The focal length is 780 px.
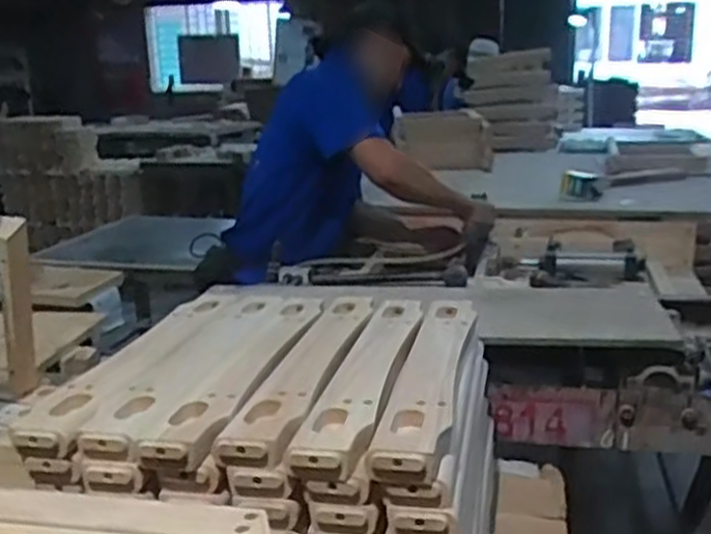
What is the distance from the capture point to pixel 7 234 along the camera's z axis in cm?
129.1

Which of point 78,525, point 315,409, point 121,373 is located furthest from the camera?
point 121,373

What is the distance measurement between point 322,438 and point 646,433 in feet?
2.483

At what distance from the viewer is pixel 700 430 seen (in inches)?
49.73

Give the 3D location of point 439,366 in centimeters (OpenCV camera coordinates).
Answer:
(10.0, 11.8, 92.3)

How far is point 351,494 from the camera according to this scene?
2.394ft

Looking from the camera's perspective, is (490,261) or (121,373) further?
(490,261)

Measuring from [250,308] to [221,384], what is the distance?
1.112 feet

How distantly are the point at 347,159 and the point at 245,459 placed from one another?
4.958 ft

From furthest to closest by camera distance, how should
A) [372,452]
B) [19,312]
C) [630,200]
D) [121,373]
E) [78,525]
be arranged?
[630,200] > [19,312] > [121,373] > [372,452] > [78,525]

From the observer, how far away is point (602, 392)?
4.134 ft

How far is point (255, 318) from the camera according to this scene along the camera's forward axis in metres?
1.160

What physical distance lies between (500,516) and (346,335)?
0.371m

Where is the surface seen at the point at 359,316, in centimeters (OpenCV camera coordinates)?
(0.5, 7.3, 114.3)

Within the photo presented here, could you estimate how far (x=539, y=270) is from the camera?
2.166 m

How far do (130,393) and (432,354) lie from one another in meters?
0.358

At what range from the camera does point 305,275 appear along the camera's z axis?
1834 mm

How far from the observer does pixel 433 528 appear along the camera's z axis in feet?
2.369

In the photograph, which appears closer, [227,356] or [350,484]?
[350,484]

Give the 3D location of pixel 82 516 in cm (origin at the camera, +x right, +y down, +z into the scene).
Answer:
(-19.7, 18.0, 56.3)

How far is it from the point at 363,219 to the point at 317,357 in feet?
4.267

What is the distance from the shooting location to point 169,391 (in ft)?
2.882
